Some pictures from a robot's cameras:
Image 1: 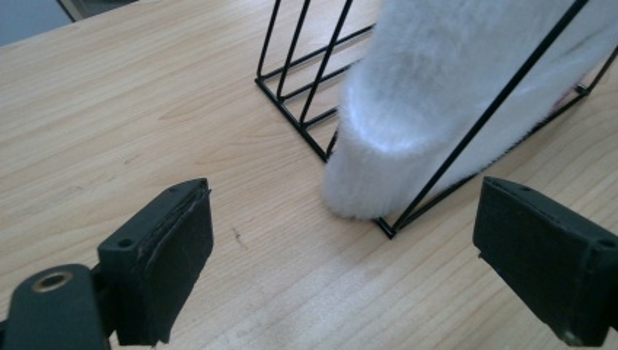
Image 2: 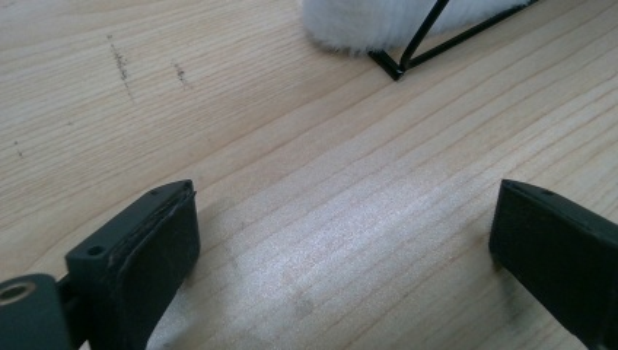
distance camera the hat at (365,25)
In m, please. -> 0.120
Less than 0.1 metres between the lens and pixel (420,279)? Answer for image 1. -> No
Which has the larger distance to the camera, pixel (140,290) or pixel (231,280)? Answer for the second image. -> pixel (231,280)
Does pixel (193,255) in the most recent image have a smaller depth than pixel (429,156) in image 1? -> Yes
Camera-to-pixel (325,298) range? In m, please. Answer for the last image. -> 0.093
